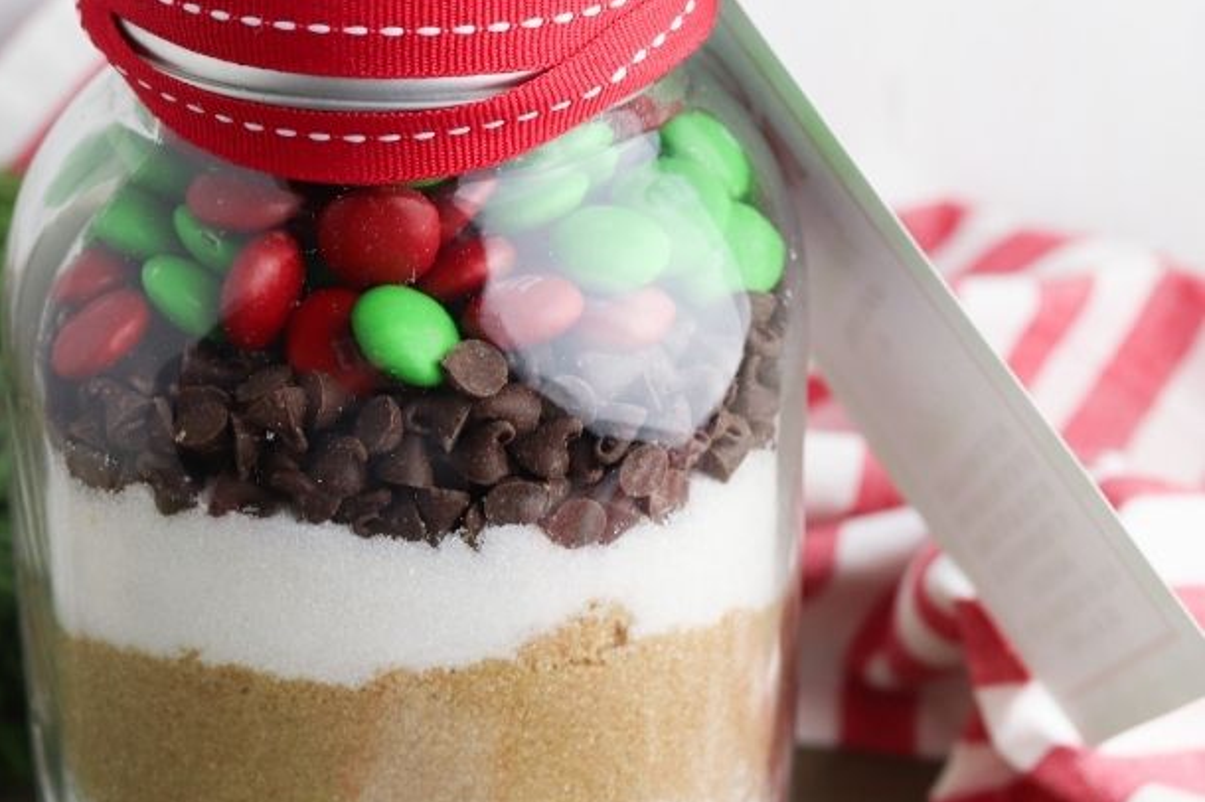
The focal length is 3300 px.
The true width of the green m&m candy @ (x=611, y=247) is 0.014 m.
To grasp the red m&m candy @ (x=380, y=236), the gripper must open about 0.014 m.
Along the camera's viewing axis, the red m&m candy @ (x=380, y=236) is 0.366 m out.
